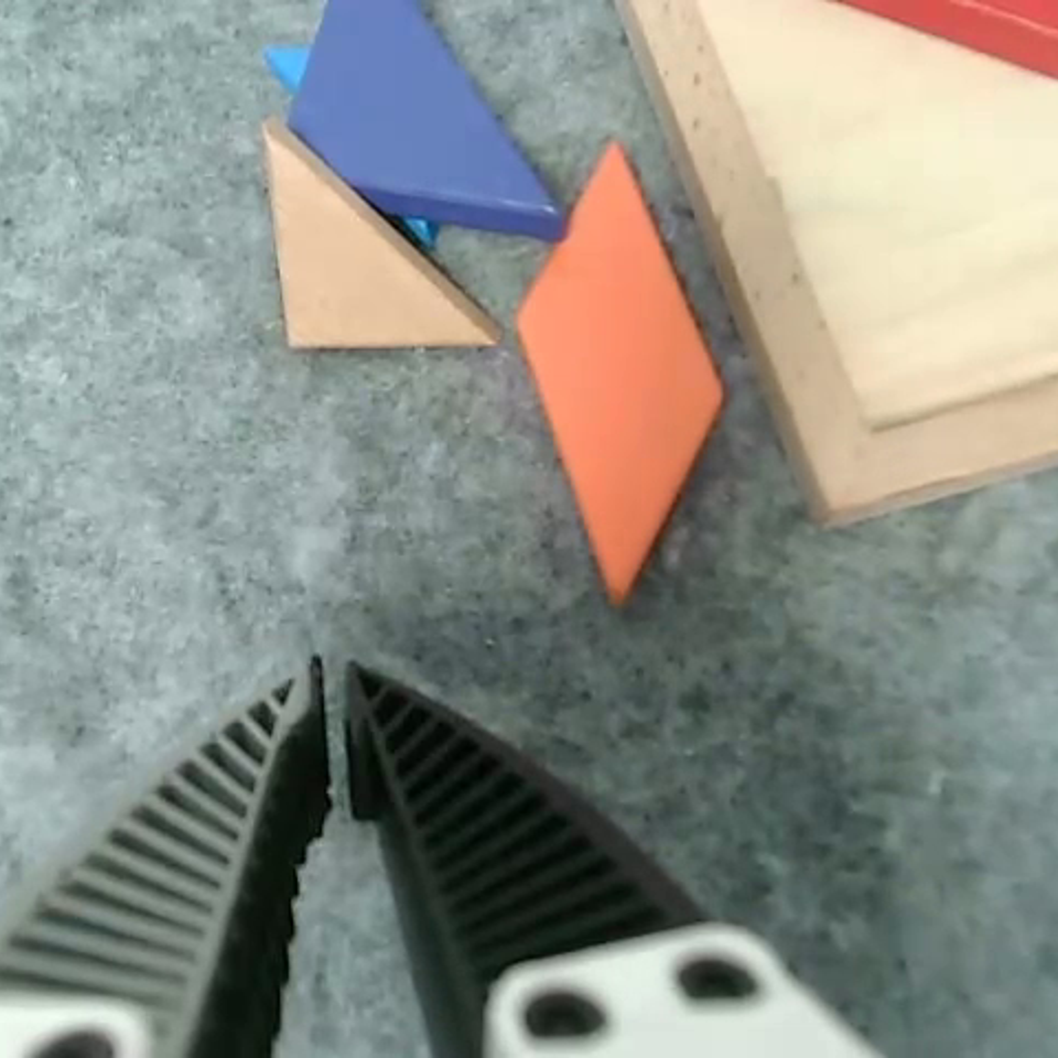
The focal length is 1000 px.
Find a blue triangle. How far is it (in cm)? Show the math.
Position in the image: (389, 109)
Edge pixels: (352, 185), (479, 94)
Apparent size = √((479 − 352)² + (185 − 94)²) = 156 px
Real size ≈ 2.5 cm
Distance from the camera = focal length × real size / apparent size = 1000 × 2.5 / 156 = 16.0 cm
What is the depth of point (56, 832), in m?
0.141
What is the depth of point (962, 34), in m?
0.143
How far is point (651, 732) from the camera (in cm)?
13.5
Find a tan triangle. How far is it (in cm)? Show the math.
Position in the image: (358, 287)
Edge pixels: (287, 334), (389, 224)
Apparent size = √((389 − 287)² + (334 − 224)²) = 150 px
Real size ≈ 2.2 cm
Distance from the camera = focal length × real size / apparent size = 1000 × 2.2 / 150 = 14.7 cm
